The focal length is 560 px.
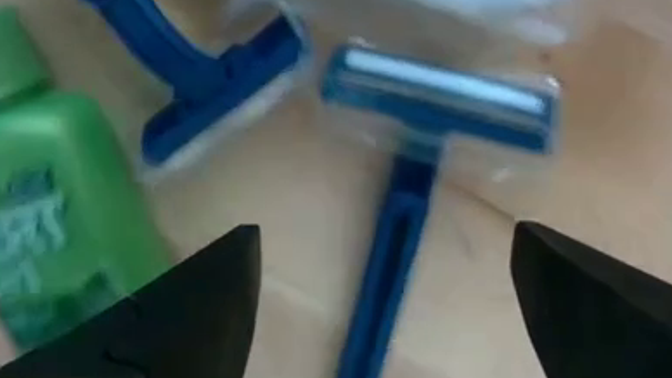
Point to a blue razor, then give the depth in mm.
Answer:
(399, 196), 120 mm

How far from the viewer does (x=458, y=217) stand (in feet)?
0.454

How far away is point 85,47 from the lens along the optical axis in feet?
0.368

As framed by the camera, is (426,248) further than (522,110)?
Yes

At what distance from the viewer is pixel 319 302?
136mm

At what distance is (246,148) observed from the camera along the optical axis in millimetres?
119

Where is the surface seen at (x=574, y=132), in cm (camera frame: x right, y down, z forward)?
(5.4, -1.3, 12.5)

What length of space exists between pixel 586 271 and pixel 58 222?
8.9cm

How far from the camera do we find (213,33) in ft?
0.345

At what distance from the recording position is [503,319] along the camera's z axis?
153mm

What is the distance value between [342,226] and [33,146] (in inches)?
2.46

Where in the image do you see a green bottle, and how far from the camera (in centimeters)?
(37, 224), 10.2 centimeters

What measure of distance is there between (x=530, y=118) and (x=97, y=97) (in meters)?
0.086

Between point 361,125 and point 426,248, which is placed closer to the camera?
point 361,125

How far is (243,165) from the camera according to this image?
0.398ft

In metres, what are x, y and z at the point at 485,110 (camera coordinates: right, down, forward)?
(0.026, -0.014, 0.097)

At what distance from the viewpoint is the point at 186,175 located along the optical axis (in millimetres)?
125

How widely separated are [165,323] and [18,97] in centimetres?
5.6

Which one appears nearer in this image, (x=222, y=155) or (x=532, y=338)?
(x=532, y=338)
